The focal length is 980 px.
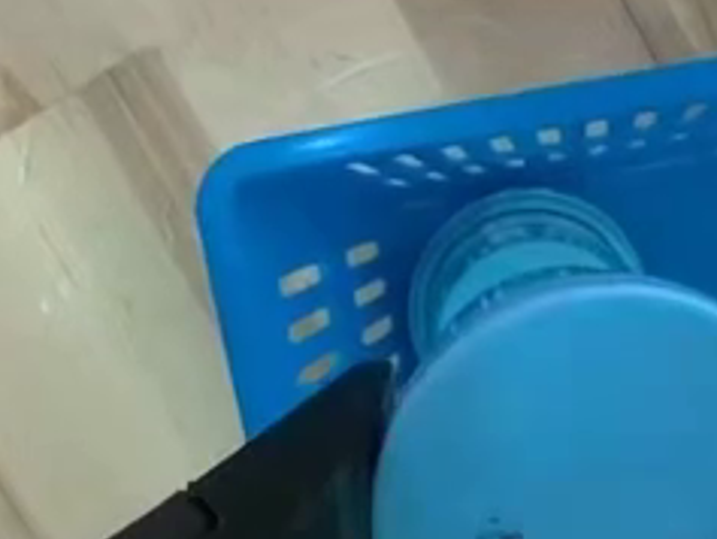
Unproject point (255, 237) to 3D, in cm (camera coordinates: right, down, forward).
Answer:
(-1.4, -0.4, 14.1)

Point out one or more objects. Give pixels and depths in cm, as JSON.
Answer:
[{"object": "blue roll", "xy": [606, 501], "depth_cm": 8.8}]

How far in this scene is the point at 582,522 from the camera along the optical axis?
8.9 cm

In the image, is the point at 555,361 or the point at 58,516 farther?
the point at 58,516

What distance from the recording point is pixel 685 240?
17.8cm

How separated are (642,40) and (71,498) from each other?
0.485 feet

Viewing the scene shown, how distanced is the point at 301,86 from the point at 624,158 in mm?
63

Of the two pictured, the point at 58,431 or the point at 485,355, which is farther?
the point at 58,431

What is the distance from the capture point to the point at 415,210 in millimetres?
183

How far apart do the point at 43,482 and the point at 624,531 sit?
0.157 meters

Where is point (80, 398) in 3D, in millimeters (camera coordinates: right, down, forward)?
(-55, 26, 213)

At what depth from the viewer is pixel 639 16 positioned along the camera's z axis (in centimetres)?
17.5

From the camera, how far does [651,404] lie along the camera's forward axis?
3.40 inches

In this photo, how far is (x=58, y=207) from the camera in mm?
206

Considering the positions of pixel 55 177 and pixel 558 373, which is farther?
pixel 55 177

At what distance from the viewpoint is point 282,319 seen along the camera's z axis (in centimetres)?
14.9

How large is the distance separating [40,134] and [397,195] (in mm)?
75

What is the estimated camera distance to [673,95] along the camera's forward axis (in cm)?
12.4
